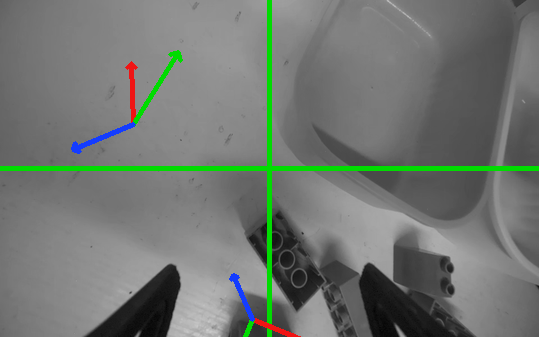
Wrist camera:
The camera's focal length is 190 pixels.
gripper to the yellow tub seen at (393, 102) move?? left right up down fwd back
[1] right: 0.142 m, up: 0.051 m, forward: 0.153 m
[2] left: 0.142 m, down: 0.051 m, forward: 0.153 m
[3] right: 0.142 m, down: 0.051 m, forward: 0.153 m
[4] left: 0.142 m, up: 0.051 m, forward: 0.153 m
1

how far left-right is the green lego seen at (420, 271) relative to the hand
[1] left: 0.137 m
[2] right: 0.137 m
2

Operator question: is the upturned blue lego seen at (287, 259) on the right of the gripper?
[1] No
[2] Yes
2

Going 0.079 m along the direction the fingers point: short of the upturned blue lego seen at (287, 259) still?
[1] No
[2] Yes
1

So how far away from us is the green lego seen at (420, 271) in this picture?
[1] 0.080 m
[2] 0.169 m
2

